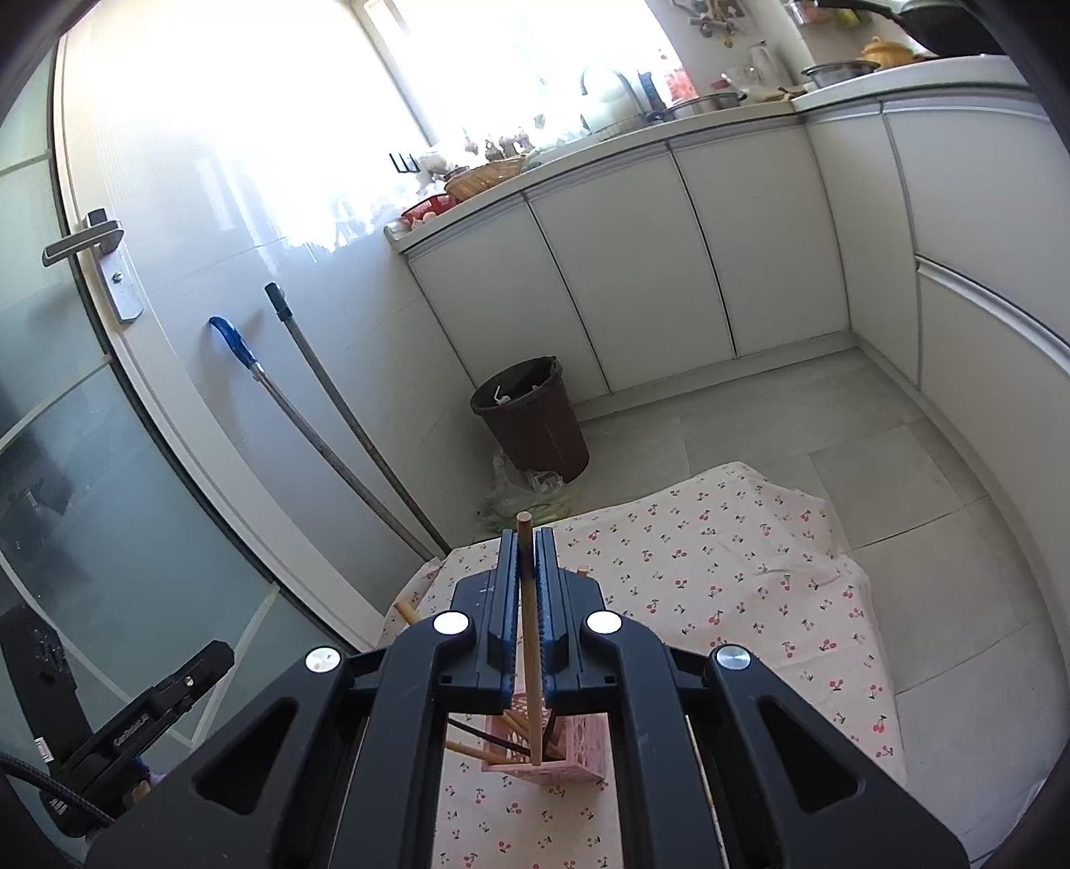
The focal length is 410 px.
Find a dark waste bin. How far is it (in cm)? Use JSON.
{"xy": [536, 426], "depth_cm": 102.3}
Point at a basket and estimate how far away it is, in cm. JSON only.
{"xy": [477, 179], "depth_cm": 101.2}
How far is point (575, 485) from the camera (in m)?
1.107
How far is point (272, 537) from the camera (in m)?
0.453
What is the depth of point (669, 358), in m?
1.135
